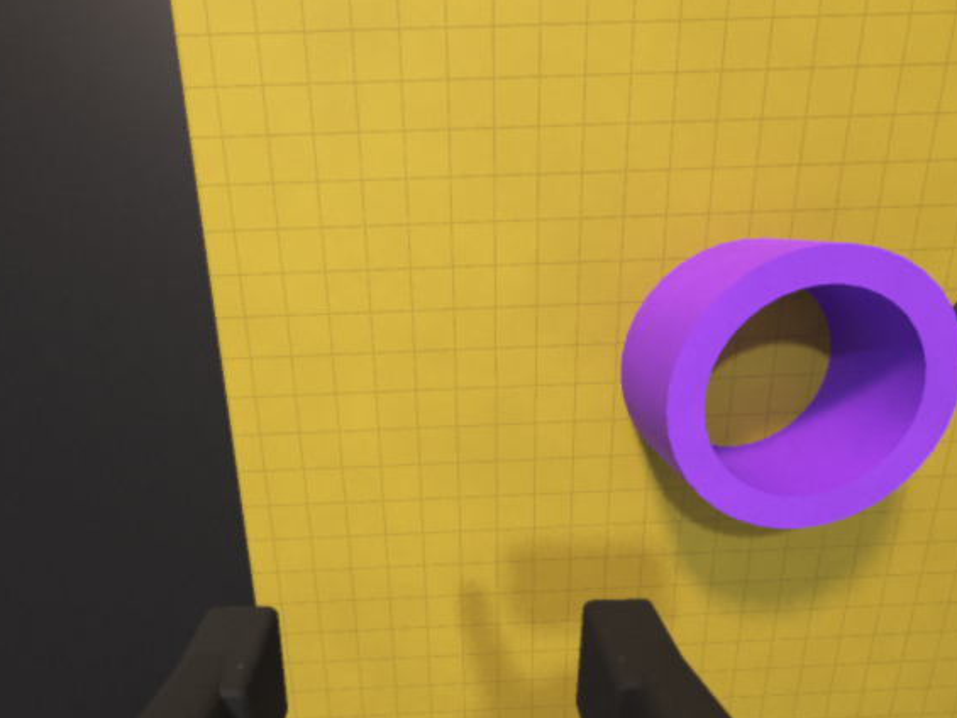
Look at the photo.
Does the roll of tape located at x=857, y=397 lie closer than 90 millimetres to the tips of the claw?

No.

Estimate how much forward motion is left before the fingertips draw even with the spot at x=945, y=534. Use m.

0.166 metres.

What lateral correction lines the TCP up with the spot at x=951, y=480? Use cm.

Right 23.6 centimetres.

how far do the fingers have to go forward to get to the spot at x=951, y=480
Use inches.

6.5 inches.

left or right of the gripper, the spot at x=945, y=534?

Right.

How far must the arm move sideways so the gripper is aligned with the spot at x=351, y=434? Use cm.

Left 3.3 centimetres.

